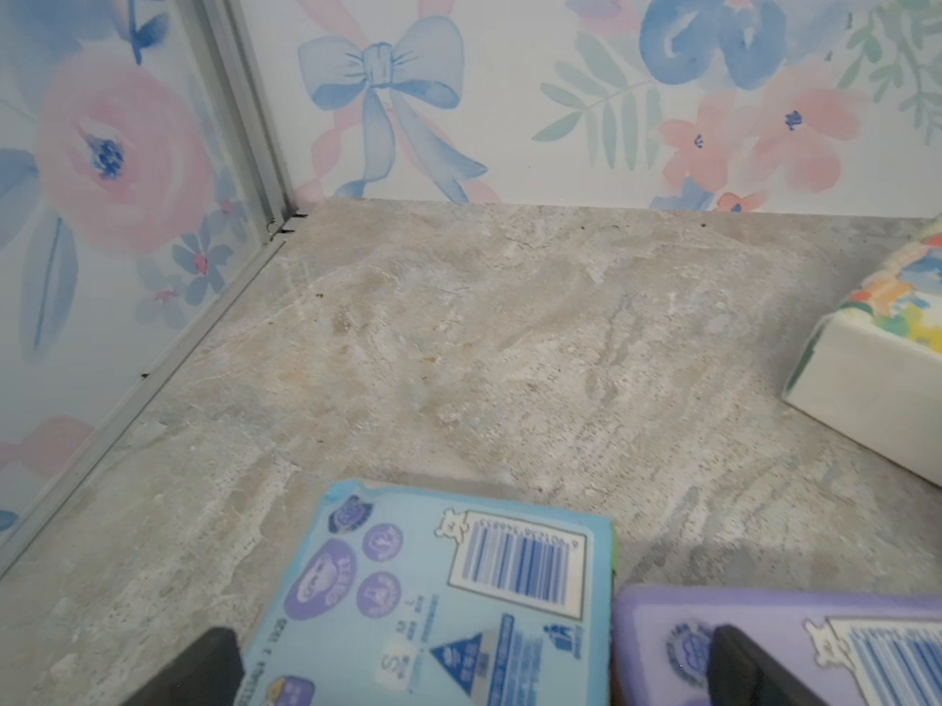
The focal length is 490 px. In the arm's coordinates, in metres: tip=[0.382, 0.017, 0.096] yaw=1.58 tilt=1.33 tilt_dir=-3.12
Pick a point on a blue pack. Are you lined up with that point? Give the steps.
Blue pack: at (392, 678)
Spot straight below the gripper: (482, 699)
Gap right in the picture ≈ -0.022 m
Gap up in the picture ≈ 0.004 m
Picture right, in the arm's axes = (cos(yaw), sin(yaw)) = (cos(1.58), sin(1.58)) = (-0.009, 1.000)
Picture up, in the arm's axes = (-sin(yaw), cos(yaw)) = (-1.000, -0.009)
Move = gap right * picture right + gap up * picture up = -0.022 * (-0.009, 1.000) + 0.004 * (-1.000, -0.009) = (-0.004, -0.022) m
Target = tip + move = (0.382, 0.017) + (-0.004, -0.022) = (0.378, -0.005) m
Length of the move = sqrt((-0.004)^2 + (-0.022)^2) = 0.022 m
Lined up (within 0.02 m)? 0.022 >= 0.02, so no
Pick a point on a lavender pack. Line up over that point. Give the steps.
Lavender pack: at (903, 649)
Spot straight below the gripper: (482, 699)
Gap right in the picture ≈ 0.102 m
Gap up in the picture ≈ 0.009 m
Picture right, in the arm's axes = (cos(yaw), sin(yaw)) = (cos(1.58), sin(1.58)) = (-0.009, 1.000)
Picture up, in the arm's axes = (-sin(yaw), cos(yaw)) = (-1.000, -0.009)
Move = gap right * picture right + gap up * picture up = 0.102 * (-0.009, 1.000) + 0.009 * (-1.000, -0.009) = (-0.010, 0.102) m
Target = tip + move = (0.382, 0.017) + (-0.010, 0.102) = (0.372, 0.119) m
Length of the move = sqrt((-0.010)^2 + 0.102^2) = 0.102 m
Already lined up (within 0.02 m)? 0.102 >= 0.02, so no
